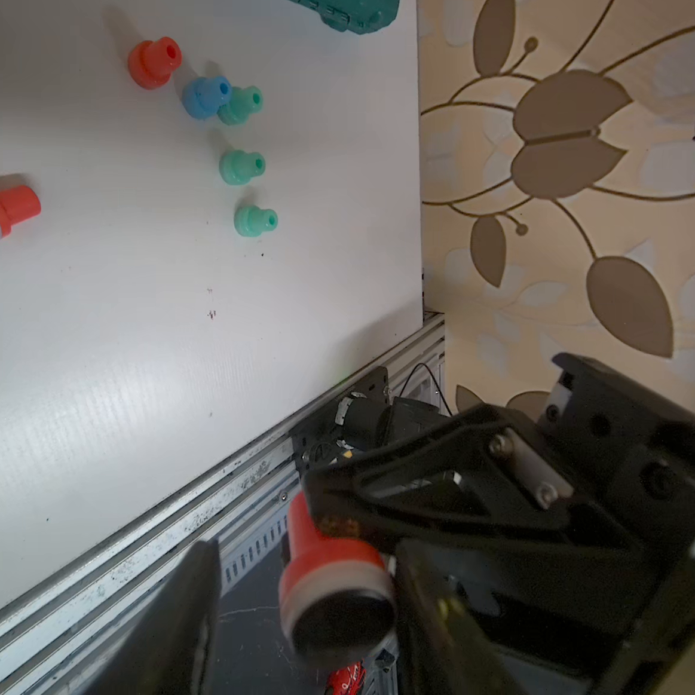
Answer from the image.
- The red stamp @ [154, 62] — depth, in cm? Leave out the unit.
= 27.1
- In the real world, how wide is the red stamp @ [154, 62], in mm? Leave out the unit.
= 40
